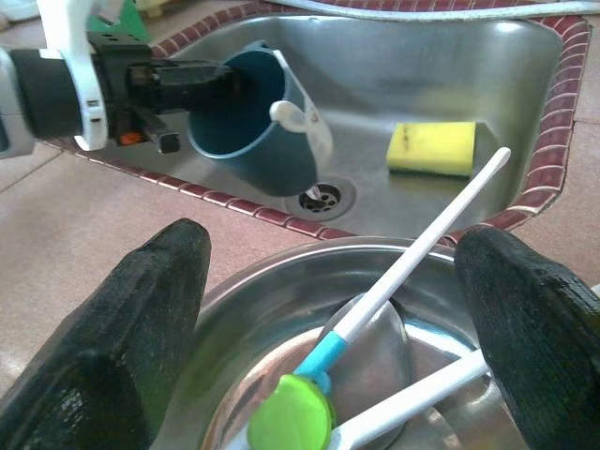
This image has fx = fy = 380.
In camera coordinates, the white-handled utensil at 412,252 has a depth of 5.1 inches.
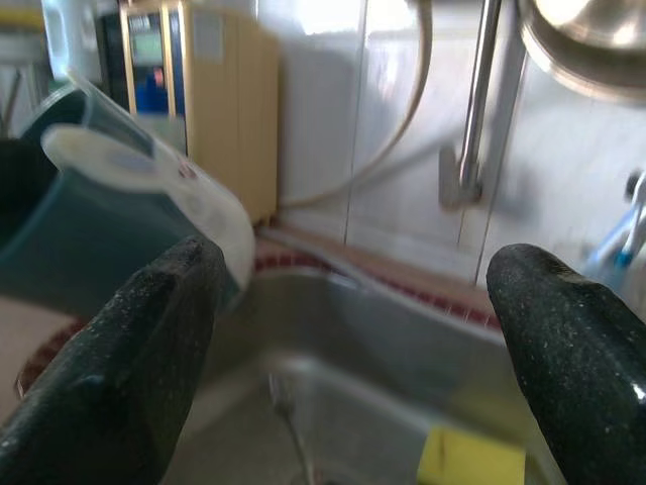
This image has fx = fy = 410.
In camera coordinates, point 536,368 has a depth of 3.1 inches.
